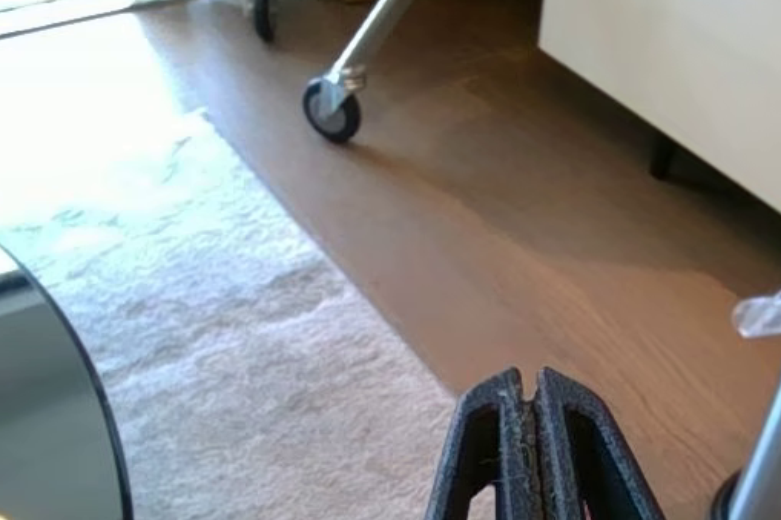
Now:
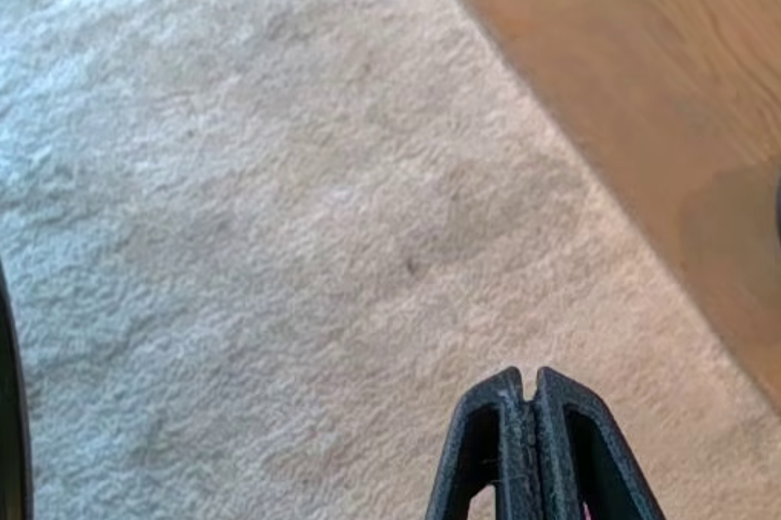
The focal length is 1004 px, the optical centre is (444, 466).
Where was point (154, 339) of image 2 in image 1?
out of view
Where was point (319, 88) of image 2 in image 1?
[328, 445]
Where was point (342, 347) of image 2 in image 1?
out of view
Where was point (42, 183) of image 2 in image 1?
hidden
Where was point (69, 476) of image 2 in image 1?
out of view
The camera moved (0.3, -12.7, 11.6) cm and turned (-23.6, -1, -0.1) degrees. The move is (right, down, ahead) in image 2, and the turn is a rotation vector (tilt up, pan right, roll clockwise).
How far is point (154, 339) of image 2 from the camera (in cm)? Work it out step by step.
Same point in image 1: out of view, so can't triangulate
Estimated depth ≈ 80.5 cm
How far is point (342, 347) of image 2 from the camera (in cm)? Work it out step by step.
Same point in image 1: out of view, so can't triangulate
Estimated depth ≈ 80.7 cm
